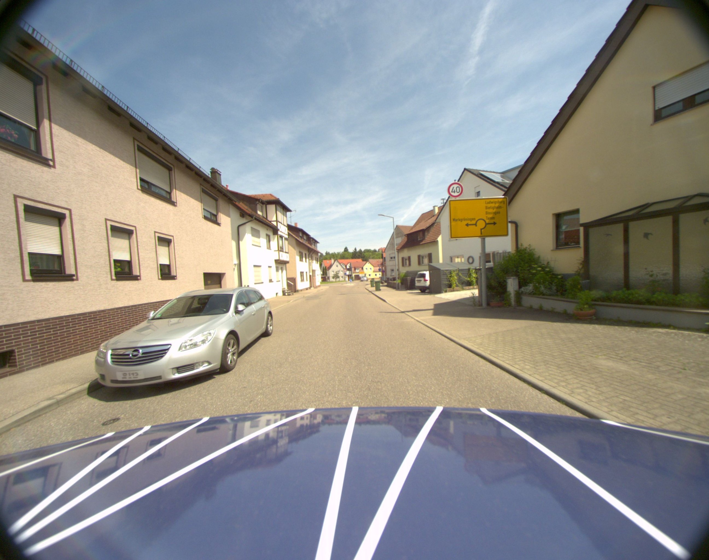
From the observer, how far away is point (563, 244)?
10870 mm

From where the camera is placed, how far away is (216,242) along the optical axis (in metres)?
12.6

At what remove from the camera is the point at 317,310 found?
13358 millimetres

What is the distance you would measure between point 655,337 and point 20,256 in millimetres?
12390

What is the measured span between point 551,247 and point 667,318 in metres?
4.49

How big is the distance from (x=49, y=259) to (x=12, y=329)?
5.10 feet

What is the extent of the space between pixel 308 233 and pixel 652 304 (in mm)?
34911

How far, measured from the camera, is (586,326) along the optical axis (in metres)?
6.16

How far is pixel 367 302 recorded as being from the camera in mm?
16392

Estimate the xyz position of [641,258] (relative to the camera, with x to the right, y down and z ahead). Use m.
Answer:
(7.87, -0.66, 6.87)

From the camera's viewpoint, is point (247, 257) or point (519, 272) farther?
point (247, 257)

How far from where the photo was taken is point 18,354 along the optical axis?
4.51m

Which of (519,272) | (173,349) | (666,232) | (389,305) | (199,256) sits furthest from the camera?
(389,305)

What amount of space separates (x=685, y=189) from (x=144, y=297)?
14879 millimetres

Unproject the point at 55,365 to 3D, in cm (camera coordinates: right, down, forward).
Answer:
(-610, 167, 506)

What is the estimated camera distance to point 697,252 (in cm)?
598

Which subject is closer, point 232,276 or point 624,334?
point 624,334

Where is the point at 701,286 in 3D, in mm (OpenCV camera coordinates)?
(7063, 79, 5087)

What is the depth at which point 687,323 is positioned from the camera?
4.77 m

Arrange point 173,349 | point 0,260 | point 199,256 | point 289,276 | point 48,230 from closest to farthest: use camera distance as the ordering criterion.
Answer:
point 173,349, point 0,260, point 48,230, point 199,256, point 289,276

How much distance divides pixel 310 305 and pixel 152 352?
12557 mm

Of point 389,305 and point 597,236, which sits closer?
point 597,236

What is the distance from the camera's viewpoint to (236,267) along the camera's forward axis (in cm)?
1764
